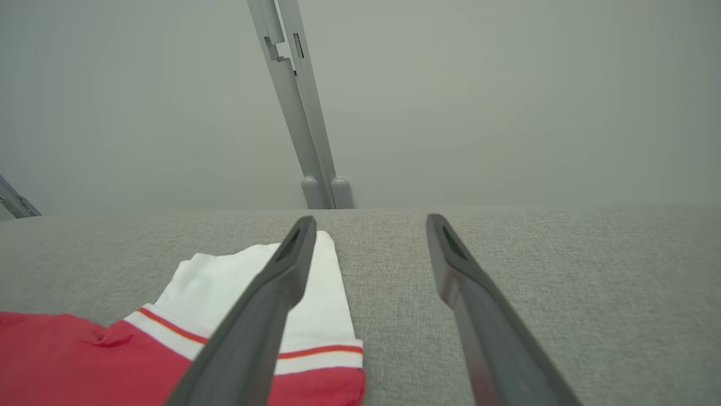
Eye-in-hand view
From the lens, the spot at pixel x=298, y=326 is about 18 cm away.
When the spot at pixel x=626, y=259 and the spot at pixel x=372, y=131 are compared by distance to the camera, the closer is the spot at pixel x=626, y=259.
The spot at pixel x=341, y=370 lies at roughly 16 cm from the camera.
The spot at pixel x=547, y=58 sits 39 cm from the camera.
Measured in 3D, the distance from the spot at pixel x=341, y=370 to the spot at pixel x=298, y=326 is 4 cm.
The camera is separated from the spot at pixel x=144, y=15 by 44 cm.
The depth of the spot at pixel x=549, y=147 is 46 cm.
